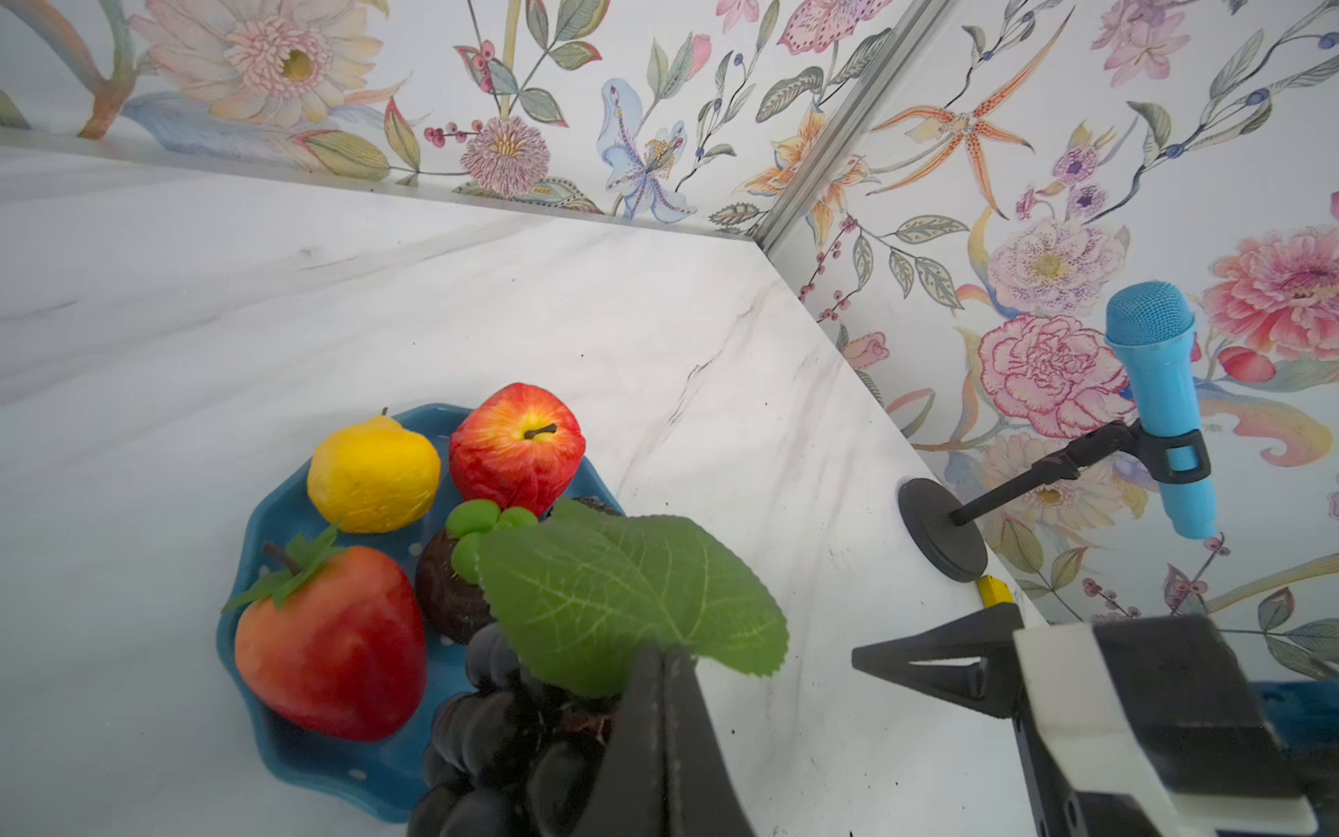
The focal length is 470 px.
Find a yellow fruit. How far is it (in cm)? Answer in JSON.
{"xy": [374, 475], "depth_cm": 21.5}
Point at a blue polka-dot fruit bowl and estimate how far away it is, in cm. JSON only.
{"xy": [369, 774], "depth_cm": 19.0}
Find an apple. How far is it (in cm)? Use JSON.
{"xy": [518, 446], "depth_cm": 24.3}
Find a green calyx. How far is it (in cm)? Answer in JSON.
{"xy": [304, 556], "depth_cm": 19.4}
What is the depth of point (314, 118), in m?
0.380
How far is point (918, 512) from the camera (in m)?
0.507
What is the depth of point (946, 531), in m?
0.504
